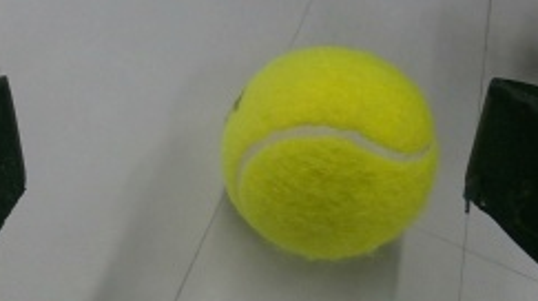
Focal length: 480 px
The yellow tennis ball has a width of 6.2 cm.
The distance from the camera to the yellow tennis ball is 12.4 cm.
